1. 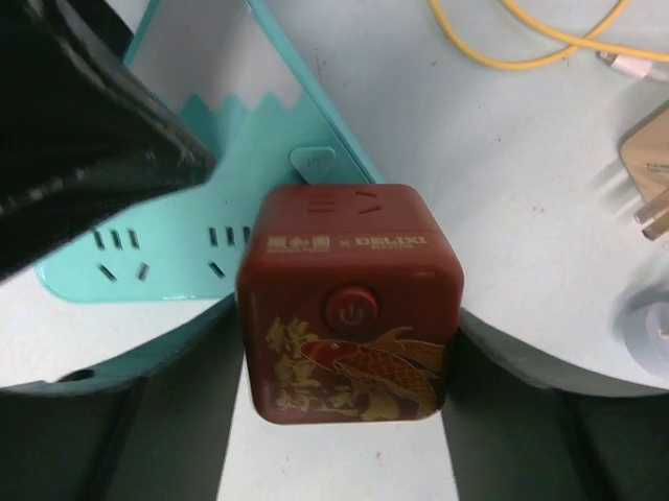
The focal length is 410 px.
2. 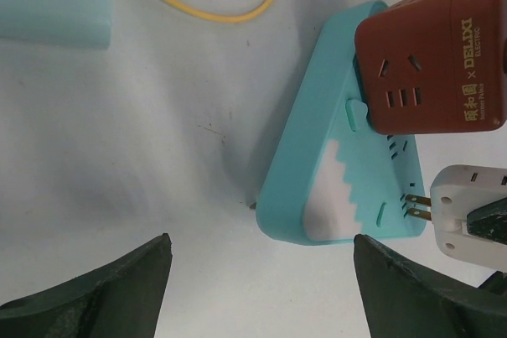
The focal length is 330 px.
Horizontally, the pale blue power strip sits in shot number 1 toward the left.
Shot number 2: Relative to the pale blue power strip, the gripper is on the left.
